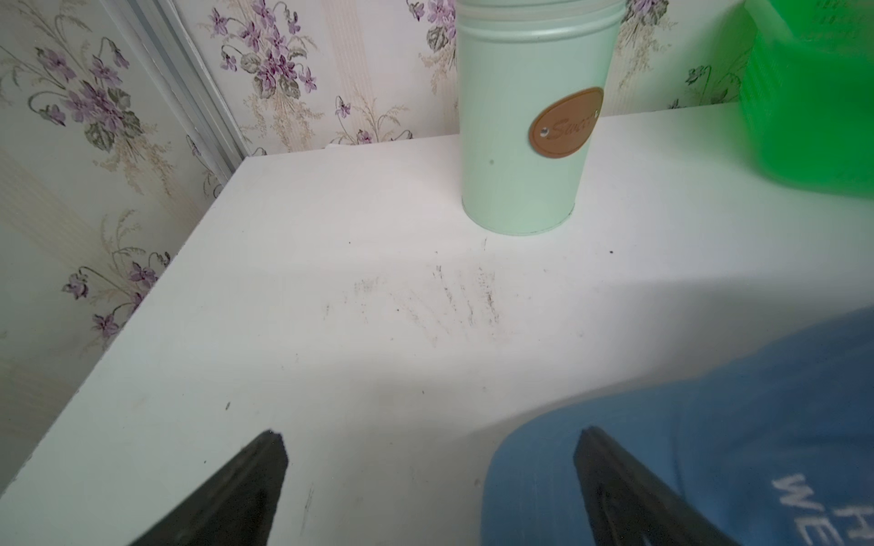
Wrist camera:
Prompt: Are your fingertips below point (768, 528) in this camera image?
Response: No.

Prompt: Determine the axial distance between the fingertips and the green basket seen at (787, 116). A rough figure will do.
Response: Around 20 centimetres.

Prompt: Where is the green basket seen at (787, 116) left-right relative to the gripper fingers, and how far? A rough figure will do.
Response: 28 centimetres right.

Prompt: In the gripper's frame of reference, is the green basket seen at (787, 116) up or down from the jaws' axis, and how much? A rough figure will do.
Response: 8 centimetres up.

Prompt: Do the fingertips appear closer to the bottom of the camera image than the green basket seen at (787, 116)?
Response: Yes.

